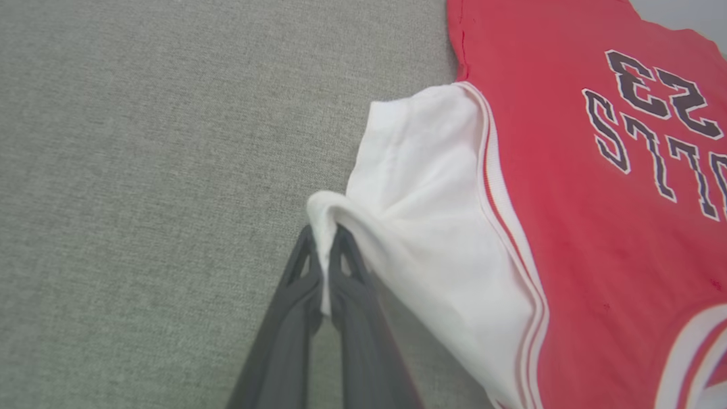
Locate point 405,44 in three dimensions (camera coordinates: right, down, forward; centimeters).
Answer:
(2.8, -11.0, 23.2)

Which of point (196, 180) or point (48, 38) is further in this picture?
point (48, 38)

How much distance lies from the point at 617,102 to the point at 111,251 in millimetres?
324

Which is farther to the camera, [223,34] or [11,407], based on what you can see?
[223,34]

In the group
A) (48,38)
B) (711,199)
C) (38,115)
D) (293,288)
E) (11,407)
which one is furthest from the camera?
(711,199)

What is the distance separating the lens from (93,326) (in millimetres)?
116

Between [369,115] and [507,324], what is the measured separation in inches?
4.62

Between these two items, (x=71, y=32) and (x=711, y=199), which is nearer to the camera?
(x=71, y=32)

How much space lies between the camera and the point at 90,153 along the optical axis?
0.473 feet

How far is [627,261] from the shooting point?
174 mm

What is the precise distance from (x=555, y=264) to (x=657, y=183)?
0.107 meters

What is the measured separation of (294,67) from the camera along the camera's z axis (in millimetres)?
196

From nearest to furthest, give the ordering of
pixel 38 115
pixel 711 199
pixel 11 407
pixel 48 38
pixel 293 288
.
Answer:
1. pixel 293 288
2. pixel 11 407
3. pixel 38 115
4. pixel 48 38
5. pixel 711 199

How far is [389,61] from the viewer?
0.711ft

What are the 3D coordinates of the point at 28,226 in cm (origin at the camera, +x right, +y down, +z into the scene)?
(-14.0, 0.9, 12.6)

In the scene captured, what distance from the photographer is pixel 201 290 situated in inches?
5.08

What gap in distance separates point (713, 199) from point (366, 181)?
0.752 feet

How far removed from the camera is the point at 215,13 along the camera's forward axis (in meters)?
0.211

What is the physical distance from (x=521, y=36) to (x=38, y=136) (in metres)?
0.320

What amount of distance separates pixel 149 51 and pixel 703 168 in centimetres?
36.1

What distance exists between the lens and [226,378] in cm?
11.8

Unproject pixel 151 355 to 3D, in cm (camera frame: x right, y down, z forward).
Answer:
(-7.9, 5.6, 11.6)

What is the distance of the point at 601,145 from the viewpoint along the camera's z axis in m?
0.217
